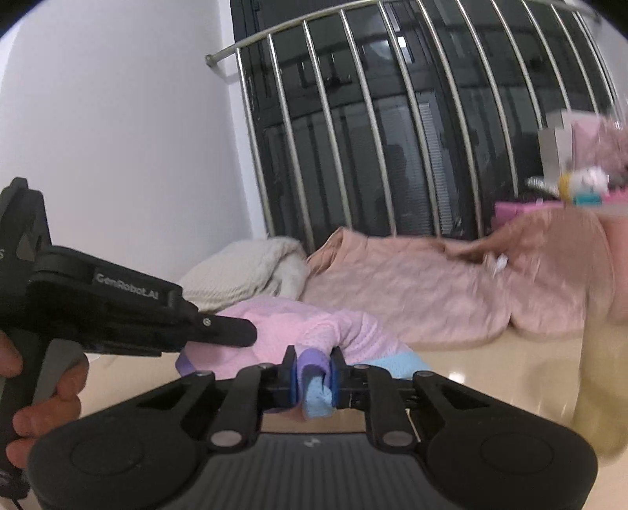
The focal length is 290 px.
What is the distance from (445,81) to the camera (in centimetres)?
66.7

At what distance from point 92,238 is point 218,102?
711 mm

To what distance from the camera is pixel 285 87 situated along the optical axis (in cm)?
84.9

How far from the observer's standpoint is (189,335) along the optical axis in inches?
5.74

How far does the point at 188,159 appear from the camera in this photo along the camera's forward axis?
30.58 inches

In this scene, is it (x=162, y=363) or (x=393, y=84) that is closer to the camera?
(x=162, y=363)

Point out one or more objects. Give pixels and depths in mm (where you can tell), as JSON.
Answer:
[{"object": "peach garment", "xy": [412, 281], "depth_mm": 573}, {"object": "pink garment", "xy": [314, 326]}]

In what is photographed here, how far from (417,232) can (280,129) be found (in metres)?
0.576

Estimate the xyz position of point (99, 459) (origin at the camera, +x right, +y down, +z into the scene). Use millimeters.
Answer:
(-43, 36, 39)

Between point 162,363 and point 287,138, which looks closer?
point 162,363

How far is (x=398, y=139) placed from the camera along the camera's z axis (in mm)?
784

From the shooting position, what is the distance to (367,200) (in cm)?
86.7

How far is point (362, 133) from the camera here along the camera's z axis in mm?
815

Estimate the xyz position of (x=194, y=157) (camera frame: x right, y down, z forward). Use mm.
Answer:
(-376, -395, 805)

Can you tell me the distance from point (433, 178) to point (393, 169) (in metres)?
0.126

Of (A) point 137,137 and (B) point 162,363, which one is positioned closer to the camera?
(B) point 162,363

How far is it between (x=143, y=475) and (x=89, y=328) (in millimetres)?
112

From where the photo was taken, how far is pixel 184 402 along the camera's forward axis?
0.068 meters
